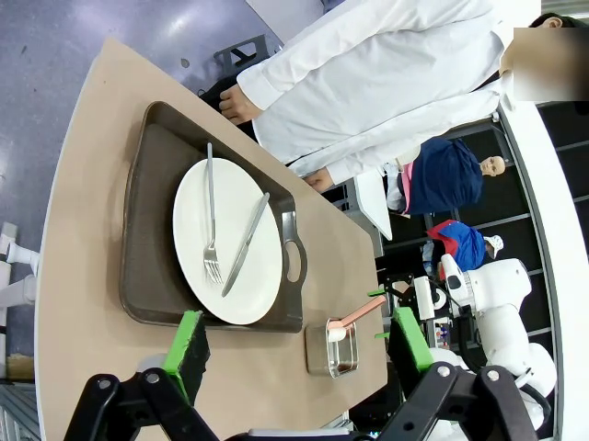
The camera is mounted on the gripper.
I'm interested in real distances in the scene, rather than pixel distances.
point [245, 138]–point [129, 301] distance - 40 cm
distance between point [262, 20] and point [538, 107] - 405 cm
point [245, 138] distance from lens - 63 cm
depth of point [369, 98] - 69 cm
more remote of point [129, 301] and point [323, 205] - point [323, 205]
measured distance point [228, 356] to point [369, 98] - 59 cm
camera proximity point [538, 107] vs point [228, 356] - point [228, 356]
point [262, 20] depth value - 298 cm
